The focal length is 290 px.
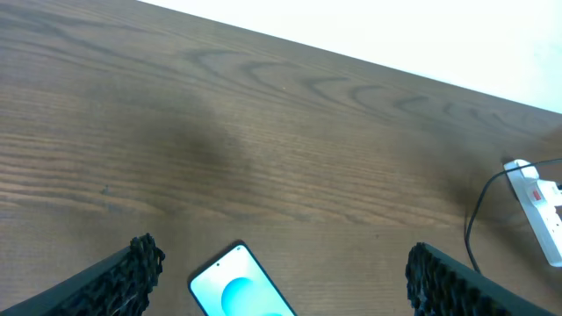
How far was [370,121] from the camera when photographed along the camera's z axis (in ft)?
1.706

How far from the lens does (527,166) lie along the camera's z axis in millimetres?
570

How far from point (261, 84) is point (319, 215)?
0.754 feet

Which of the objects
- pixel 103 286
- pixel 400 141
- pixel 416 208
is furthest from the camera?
pixel 400 141

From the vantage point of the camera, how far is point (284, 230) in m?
0.367

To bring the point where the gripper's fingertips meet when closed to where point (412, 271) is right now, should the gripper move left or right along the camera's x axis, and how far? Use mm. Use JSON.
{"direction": "right", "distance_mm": 46}

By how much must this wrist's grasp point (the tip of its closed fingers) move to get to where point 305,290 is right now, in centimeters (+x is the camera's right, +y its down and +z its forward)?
(2.7, 12.6, 24.6)

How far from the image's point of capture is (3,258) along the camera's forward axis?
0.261m

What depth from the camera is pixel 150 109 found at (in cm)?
38.1

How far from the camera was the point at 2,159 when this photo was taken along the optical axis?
295 millimetres

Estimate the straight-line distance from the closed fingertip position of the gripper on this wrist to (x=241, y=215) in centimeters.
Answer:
26.9

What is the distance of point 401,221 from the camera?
43.9cm

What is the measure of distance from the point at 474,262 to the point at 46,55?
68.6 cm

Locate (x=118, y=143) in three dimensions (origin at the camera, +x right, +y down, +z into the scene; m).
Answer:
(-0.201, -0.018, 0.345)

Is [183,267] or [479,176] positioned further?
[479,176]

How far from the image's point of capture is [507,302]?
62 mm

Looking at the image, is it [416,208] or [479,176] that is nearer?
[416,208]

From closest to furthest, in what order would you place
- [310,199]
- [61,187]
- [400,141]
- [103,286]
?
[103,286]
[61,187]
[310,199]
[400,141]

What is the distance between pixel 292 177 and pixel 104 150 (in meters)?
0.239

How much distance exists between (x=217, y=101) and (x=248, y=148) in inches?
3.46

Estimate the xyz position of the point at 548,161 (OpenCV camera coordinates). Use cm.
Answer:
(62.2, 0.9, 66.3)

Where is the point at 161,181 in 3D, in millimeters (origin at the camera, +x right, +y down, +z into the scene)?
(-147, 28, 342)

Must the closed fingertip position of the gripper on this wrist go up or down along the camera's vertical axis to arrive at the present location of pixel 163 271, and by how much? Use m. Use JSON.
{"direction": "down", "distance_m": 0.086}

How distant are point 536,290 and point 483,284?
0.579 metres

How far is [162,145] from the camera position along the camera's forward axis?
364 millimetres

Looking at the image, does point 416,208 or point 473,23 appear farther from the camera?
point 473,23

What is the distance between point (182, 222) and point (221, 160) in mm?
96
